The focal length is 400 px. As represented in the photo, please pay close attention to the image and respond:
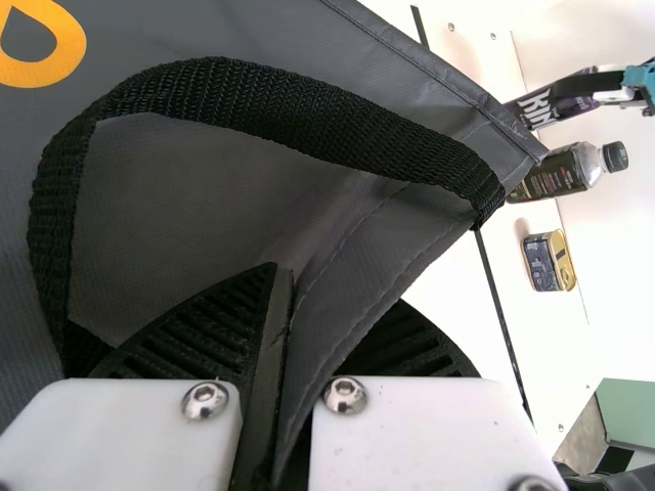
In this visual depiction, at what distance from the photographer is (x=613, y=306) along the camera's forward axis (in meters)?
0.76

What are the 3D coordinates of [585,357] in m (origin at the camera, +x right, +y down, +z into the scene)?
(0.493, 0.226, 0.754)

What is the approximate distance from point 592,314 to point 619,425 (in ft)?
6.26

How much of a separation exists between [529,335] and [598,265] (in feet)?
0.83

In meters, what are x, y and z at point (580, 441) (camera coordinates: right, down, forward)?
(1.268, 1.013, 1.978)

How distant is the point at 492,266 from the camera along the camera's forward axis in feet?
1.96

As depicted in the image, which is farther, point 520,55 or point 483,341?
point 520,55

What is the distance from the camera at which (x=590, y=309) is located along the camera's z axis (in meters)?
0.79

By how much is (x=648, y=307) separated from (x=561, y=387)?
227 millimetres

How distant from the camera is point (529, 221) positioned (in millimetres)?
694

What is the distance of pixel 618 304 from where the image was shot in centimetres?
74.8

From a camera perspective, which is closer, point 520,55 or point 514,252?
point 514,252

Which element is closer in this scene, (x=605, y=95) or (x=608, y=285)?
(x=605, y=95)

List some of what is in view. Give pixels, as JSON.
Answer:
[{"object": "black handle", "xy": [275, 108]}]

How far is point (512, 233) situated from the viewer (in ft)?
2.13

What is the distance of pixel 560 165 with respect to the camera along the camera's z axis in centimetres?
56.7

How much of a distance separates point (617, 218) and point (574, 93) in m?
0.31

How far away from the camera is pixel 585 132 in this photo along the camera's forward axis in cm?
71.5
